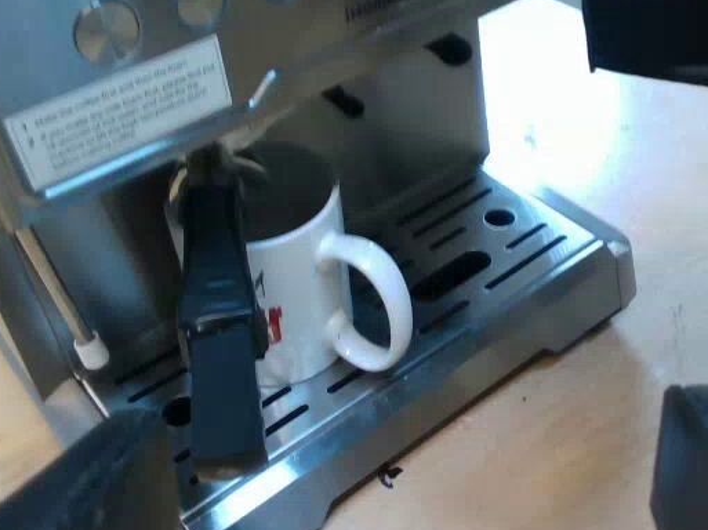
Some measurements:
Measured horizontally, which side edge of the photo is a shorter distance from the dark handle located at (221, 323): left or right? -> left
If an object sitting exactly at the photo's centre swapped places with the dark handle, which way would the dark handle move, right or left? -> right
